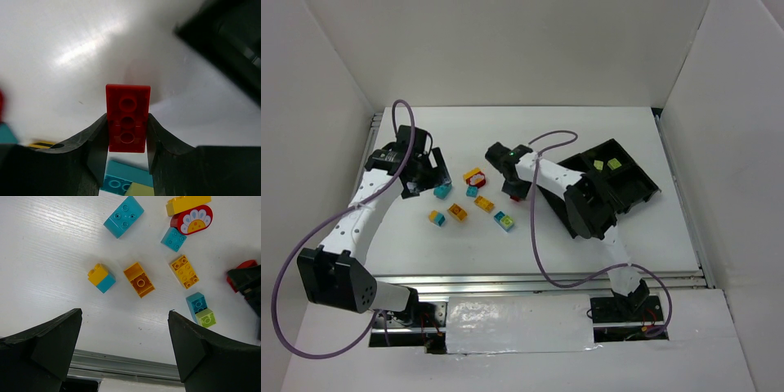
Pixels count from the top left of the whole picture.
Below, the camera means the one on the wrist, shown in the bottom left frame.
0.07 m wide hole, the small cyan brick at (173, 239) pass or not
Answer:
yes
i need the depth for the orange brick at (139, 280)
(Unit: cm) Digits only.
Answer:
27.7
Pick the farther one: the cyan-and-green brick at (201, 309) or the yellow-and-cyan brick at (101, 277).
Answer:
cyan-and-green brick
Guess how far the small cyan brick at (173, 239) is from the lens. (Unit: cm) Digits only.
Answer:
28.2
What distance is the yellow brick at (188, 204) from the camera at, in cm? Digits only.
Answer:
25.4
